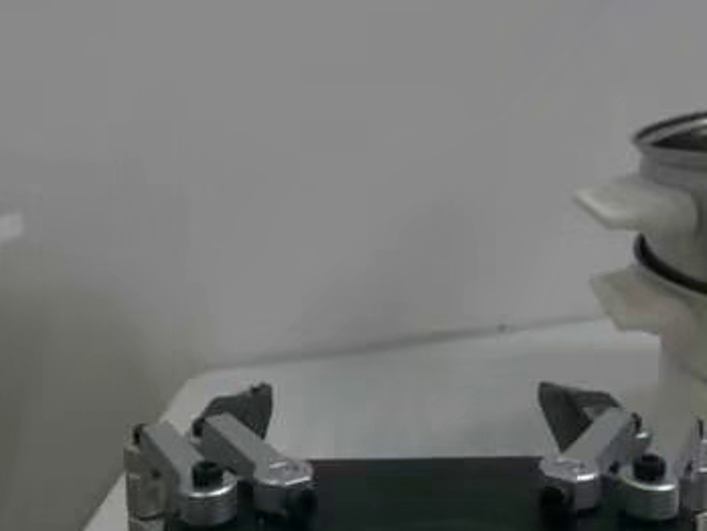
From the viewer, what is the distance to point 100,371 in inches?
30.27

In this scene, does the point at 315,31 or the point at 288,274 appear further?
the point at 288,274

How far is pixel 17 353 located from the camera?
77.1 centimetres

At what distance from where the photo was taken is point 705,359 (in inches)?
13.98

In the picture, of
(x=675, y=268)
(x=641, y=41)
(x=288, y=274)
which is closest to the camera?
(x=675, y=268)

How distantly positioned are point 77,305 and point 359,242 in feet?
1.061

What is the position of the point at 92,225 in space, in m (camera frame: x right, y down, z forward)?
(-0.282, -0.043, 0.726)

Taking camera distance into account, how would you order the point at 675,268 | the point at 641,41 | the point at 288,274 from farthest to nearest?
the point at 288,274 → the point at 641,41 → the point at 675,268

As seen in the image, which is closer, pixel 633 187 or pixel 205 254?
pixel 633 187

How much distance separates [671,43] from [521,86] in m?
0.150

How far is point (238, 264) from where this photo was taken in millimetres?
724

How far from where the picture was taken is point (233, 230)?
71.5 cm

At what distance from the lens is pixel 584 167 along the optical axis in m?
0.669

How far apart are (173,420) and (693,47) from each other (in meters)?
0.618

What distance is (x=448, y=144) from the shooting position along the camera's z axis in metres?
0.674

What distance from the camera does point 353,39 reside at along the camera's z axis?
25.77 inches

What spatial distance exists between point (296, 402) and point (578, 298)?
1.037 ft

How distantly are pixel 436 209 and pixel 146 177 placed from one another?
308mm

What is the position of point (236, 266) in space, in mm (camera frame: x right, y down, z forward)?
(-126, 1, 725)

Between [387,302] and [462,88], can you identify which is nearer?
[462,88]

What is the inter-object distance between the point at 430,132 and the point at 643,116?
21.3 centimetres

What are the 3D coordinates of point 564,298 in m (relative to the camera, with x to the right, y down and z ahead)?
(0.225, 0.035, 0.706)

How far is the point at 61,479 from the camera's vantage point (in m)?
0.808
